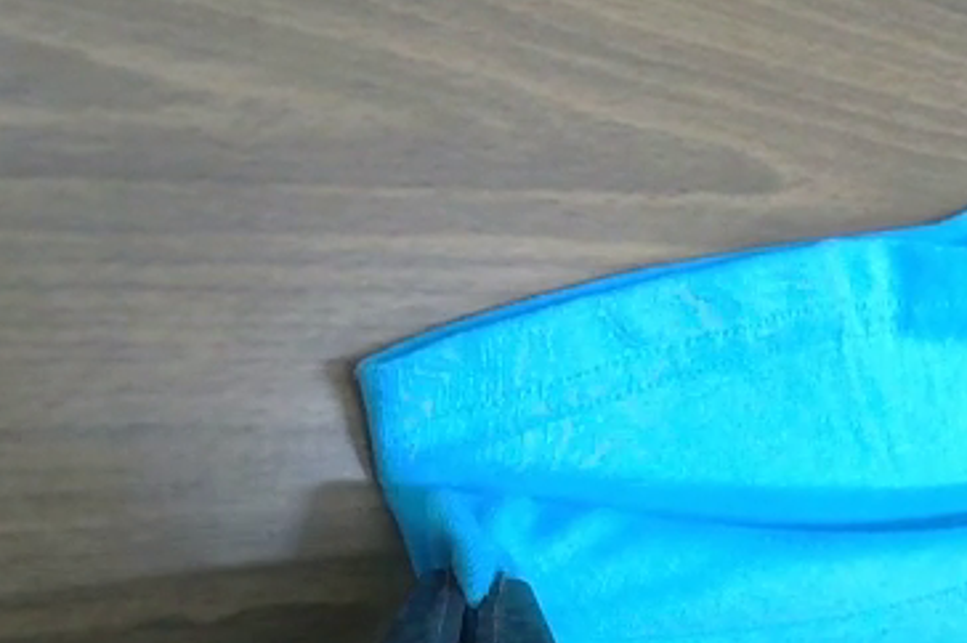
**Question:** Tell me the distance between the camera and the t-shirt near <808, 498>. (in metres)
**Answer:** About 0.205 m

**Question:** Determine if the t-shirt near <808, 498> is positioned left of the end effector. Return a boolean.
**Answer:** False

